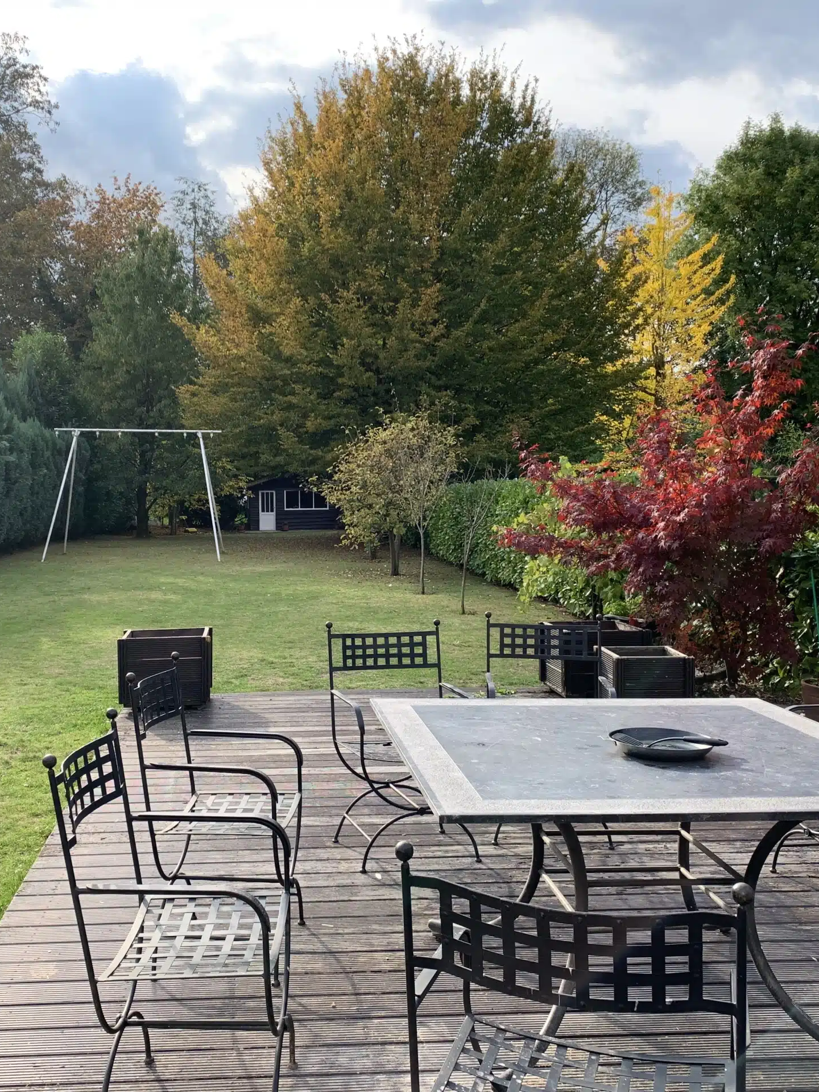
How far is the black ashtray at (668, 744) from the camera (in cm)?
293.9
